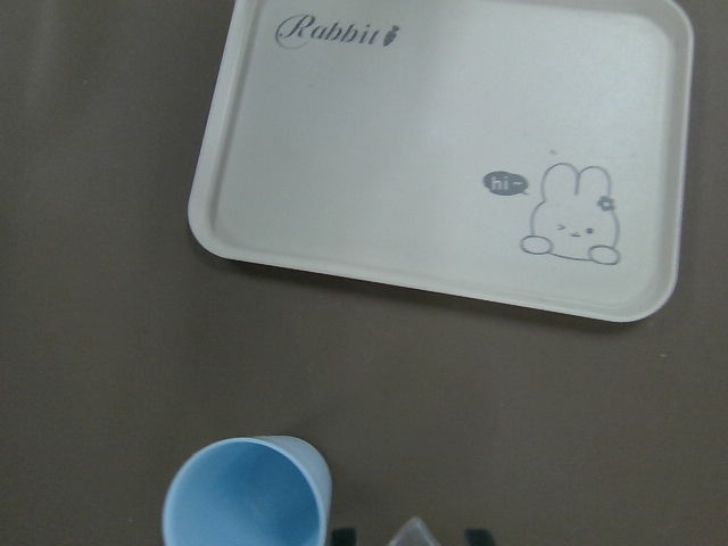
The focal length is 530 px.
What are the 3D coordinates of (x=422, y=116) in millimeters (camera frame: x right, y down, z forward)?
(38, -104, 352)

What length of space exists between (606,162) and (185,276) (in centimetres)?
28.4

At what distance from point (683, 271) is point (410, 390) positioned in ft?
0.598

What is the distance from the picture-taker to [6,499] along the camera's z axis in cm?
33.4

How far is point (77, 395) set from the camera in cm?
34.3

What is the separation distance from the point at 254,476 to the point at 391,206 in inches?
7.36

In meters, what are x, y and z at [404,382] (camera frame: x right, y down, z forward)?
(0.024, 0.069, 0.325)

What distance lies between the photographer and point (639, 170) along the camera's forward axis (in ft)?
1.091

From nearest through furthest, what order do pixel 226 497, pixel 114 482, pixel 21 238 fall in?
pixel 226 497
pixel 114 482
pixel 21 238

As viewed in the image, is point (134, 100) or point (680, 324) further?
point (134, 100)

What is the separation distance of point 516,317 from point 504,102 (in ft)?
0.467

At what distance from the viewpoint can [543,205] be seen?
1.098 ft

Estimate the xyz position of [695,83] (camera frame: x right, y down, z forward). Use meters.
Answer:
(0.214, -0.122, 0.340)

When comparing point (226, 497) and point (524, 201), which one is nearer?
point (226, 497)

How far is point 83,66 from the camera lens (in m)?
0.385

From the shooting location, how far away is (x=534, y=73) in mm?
350

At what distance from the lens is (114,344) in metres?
0.347

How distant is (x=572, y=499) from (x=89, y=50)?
446 mm

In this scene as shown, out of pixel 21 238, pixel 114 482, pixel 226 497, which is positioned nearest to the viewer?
pixel 226 497

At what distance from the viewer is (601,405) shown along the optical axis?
312 mm

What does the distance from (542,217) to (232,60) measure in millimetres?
237

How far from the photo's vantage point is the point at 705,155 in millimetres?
332

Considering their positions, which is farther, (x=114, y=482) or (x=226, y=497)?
(x=114, y=482)
